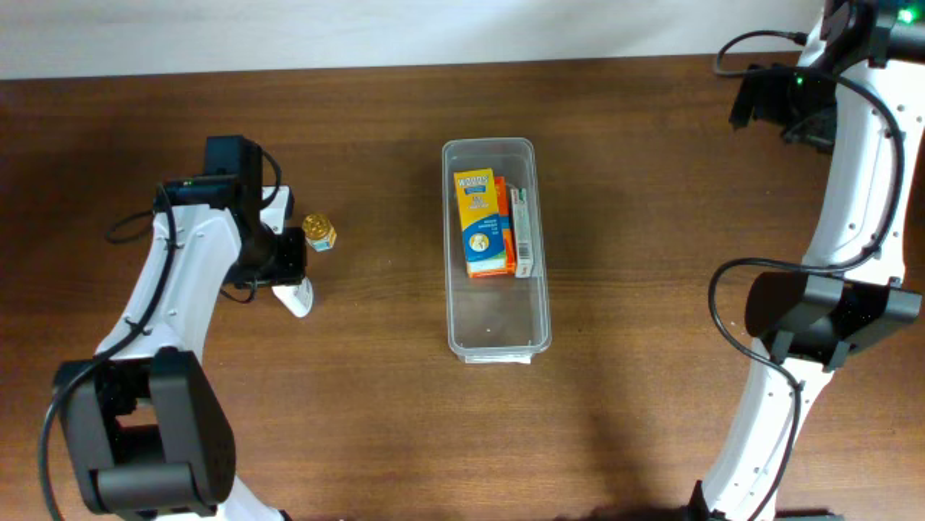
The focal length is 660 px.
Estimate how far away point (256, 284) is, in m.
0.785
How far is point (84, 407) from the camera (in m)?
0.446
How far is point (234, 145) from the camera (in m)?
0.693
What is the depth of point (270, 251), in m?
0.746
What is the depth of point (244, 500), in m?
0.601
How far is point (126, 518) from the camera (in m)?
0.486
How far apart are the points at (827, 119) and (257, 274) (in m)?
0.639
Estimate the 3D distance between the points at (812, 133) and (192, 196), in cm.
63.4
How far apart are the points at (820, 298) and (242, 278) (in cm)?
60.2
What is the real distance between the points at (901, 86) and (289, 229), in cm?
62.9
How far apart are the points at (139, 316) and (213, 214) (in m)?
0.124
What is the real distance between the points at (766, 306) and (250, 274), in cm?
54.8
